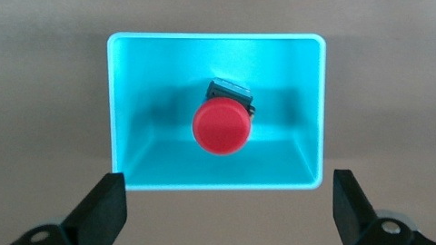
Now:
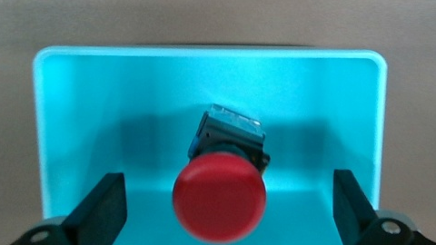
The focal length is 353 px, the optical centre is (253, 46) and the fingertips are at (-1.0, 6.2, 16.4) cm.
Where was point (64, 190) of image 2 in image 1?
[122, 127]
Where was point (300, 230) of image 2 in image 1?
[276, 161]
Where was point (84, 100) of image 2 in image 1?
[131, 71]
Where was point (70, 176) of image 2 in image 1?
[124, 119]
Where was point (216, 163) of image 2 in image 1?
[219, 104]
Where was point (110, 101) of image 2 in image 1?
[145, 75]
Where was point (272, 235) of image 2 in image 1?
[258, 164]
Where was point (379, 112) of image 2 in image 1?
[320, 77]
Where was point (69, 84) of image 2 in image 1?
[124, 59]
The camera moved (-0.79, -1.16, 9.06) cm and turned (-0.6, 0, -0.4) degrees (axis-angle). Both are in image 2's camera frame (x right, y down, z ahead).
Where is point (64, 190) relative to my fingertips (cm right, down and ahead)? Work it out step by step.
In image 1: (122, 127)
Lens distortion: small
With the camera's turn undone = (122, 127) rotated by (0.6, 0, 0.4) degrees = (122, 122)
Disparity in y = 122 − 190 = -68 px
Pixels from centre = 122 − 46 = 76 px
Depth = (focal length × move down − pixels from centre × move ahead) / disparity = (353 × (-1.16) − 76 × 9.06) / (-68) = (-409.48 − 688.56) / (-68) = -1098.04 / (-68) = 16.1 cm
Right of the camera ≈ -8.7 cm
Down from the camera ≈ 6.7 cm
Offset = (right, down, depth) − fingertips = (-8.7, 6.7, 16.1) − (-1.0, 6.2, 16.4) = (-7.7, 0.5, -0.3) cm
Between the fingers? no
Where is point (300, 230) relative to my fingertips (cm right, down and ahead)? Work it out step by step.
In image 1: (276, 161)
Lens distortion: small
With the camera's turn undone = (276, 161) rotated by (0.6, 0, 0.4) degrees = (275, 157)
Disparity in y = 157 − 230 = -73 px
Pixels from centre = 157 − 46 = 111 px
Depth = (focal length × move down − pixels from centre × move ahead) / disparity = (353 × (-1.16) − 111 × 9.06) / (-73) = (-409.48 − 1005.66) / (-73) = -1415.14 / (-73) = 19.4 cm
Right of the camera = (x − centre x) × depth / focal length = (300 − 253) × 19.4 / 353 = 2.6 cm
Down from the camera = (y − centre y) × depth / focal length = (230 − 46) × 19.4 / 353 = 10.1 cm
Offset = (right, down, depth) − fingertips = (2.6, 10.1, 19.4) − (-1.0, 6.2, 16.4) = (3.6, 3.9, 3.0) cm
Between the fingers? no
